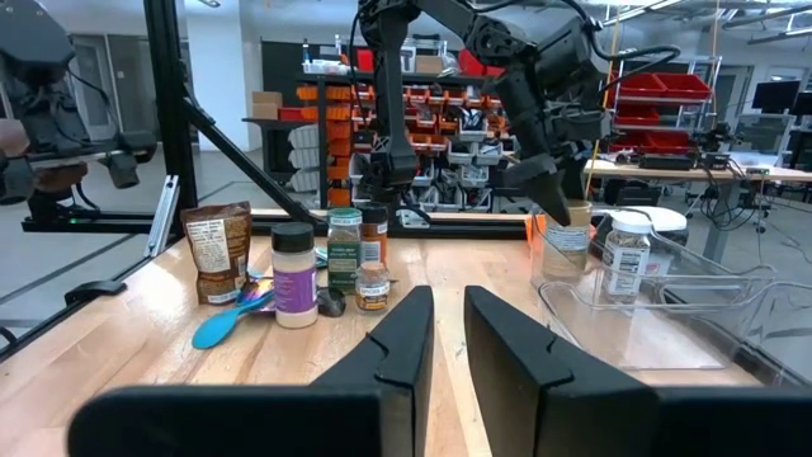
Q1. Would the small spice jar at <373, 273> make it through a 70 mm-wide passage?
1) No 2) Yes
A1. 2

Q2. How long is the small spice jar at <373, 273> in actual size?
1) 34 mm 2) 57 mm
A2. 2

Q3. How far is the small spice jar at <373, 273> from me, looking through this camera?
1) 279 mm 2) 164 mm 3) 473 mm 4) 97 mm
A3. 3

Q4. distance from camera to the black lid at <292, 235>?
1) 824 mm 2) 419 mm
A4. 2

